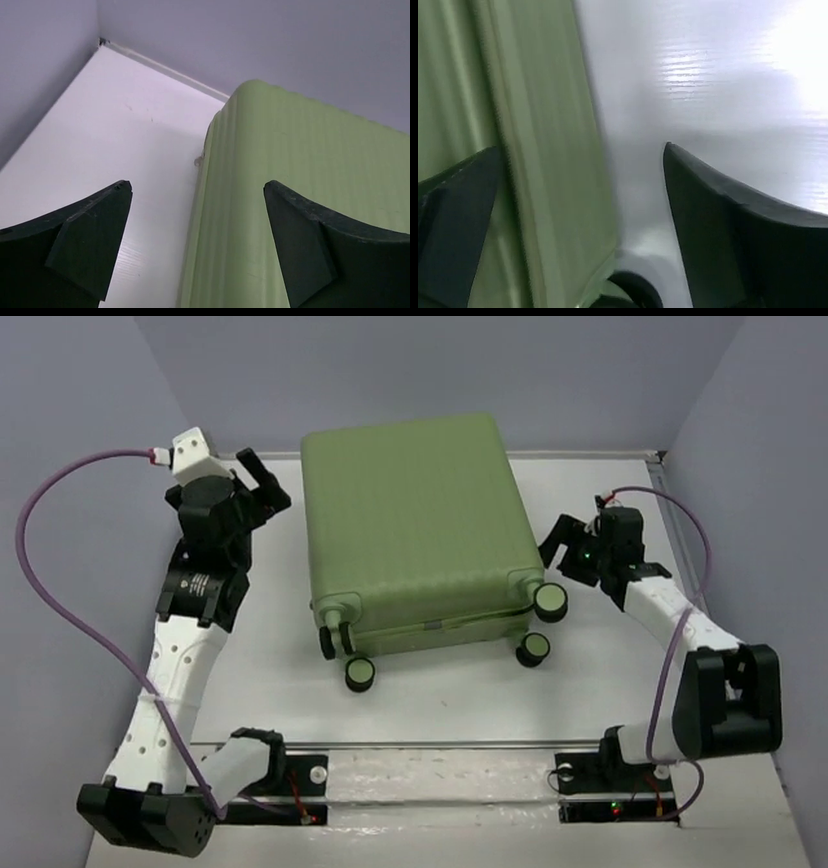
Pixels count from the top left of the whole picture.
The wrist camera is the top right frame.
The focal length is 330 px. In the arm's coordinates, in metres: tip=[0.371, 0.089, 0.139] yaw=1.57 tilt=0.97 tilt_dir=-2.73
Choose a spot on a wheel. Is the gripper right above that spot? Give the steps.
Wheel: pixel (637, 290)
Where the gripper would land: (662, 132)
Error right in the picture: about -0.018 m
Error up in the picture: about -0.123 m
Picture right, in the arm's axes = (cos(yaw), sin(yaw)) = (cos(1.57), sin(1.57)) = (0.001, 1.000)
Picture up, in the arm's axes = (-sin(yaw), cos(yaw)) = (-1.000, 0.001)
Move = error right * picture right + error up * picture up = -0.018 * (0.001, 1.000) + (-0.123) * (-1.000, 0.001) = (0.123, -0.018) m
New position = tip + move = (0.371, 0.089) + (0.123, -0.018) = (0.494, 0.071) m
Distance to move = sqrt(0.123^2 + (-0.018)^2) = 0.124 m
Lined up (within 0.02 m)? 0.124 >= 0.02, so no
